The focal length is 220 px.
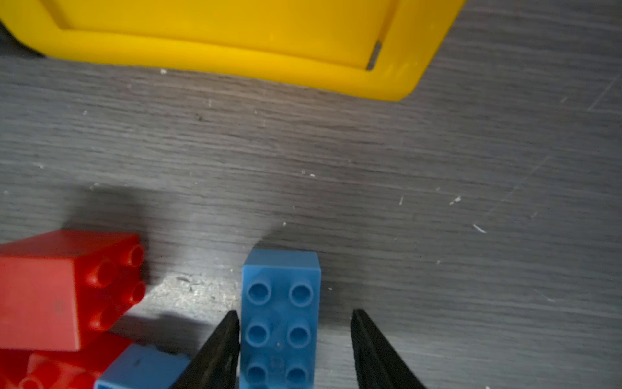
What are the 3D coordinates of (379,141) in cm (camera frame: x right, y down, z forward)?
(3.5, -2.3, 9.8)

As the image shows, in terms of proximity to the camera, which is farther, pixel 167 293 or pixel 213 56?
pixel 167 293

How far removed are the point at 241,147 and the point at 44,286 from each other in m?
0.081

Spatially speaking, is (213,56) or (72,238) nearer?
(213,56)

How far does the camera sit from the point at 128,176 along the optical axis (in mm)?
99

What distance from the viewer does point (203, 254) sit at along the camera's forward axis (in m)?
0.104

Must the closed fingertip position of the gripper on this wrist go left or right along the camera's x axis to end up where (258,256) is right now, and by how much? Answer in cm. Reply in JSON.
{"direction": "left", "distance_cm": 1.9}

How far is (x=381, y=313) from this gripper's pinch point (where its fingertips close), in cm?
4.0

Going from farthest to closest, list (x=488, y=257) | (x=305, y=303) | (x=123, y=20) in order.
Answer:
(x=488, y=257) → (x=305, y=303) → (x=123, y=20)

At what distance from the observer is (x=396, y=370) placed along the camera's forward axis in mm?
62

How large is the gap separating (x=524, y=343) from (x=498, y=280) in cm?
3.4

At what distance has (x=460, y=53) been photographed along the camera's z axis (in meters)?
0.095

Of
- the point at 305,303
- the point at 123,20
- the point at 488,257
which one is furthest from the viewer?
the point at 488,257

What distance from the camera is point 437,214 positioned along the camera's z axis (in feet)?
0.329

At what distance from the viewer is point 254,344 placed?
8.1cm

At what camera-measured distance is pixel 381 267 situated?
10.3 cm

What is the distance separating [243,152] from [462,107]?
100 millimetres

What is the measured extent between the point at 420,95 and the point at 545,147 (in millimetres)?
61

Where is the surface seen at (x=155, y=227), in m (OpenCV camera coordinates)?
(-0.069, 0.014, 0.102)

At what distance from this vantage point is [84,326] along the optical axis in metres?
0.078

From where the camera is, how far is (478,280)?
103 mm

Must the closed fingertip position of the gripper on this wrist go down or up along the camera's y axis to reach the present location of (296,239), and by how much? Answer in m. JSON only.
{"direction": "up", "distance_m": 0.031}

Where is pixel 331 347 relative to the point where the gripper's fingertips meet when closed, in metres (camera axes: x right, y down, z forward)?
(0.014, 0.019, 0.013)

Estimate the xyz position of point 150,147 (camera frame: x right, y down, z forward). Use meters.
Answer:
(-0.068, -0.020, 0.098)

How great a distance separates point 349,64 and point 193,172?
0.077 metres

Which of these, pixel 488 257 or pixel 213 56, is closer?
pixel 213 56

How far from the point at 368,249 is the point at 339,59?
0.075 metres
